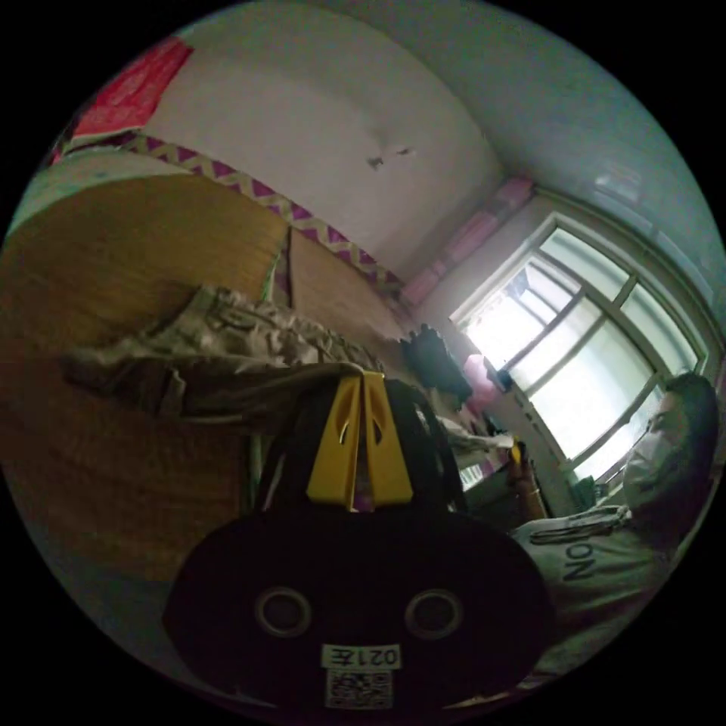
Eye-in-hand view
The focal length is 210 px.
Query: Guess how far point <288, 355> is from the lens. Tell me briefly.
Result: Around 0.53 m.
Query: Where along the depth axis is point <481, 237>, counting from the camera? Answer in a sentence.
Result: It's roughly 2.09 m from the lens.
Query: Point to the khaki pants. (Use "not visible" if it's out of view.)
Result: <227, 348>
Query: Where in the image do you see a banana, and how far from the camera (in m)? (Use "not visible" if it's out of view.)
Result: not visible
